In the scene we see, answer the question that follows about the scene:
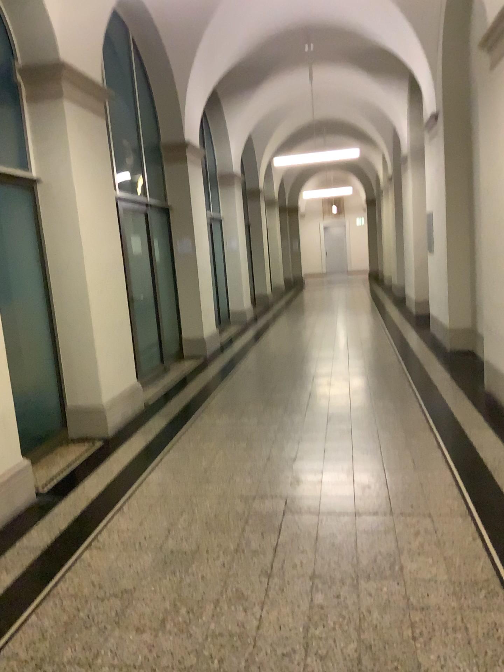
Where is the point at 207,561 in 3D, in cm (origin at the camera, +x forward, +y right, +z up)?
(272, -21, -114)

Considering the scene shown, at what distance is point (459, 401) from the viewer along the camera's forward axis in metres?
4.71

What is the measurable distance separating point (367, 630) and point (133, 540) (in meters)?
1.35

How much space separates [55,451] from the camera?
4445mm

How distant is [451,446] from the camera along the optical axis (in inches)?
153

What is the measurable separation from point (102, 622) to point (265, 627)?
688 mm

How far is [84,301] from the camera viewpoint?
4.71 meters

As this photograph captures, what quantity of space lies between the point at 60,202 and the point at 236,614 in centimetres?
351

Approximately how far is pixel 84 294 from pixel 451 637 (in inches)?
145

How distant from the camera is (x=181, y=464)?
399cm

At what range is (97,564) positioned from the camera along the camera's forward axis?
2783 millimetres

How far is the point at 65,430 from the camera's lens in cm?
480

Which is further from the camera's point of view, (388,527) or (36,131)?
(36,131)

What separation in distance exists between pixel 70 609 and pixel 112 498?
3.60ft

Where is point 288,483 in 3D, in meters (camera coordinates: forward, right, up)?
(3.55, 0.24, -0.98)

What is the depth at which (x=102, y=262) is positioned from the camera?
4.95 m

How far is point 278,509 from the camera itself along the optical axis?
10.5 ft

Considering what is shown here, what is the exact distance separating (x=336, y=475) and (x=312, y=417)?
117 centimetres

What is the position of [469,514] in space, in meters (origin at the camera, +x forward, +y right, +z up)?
(2.97, 1.17, -0.99)
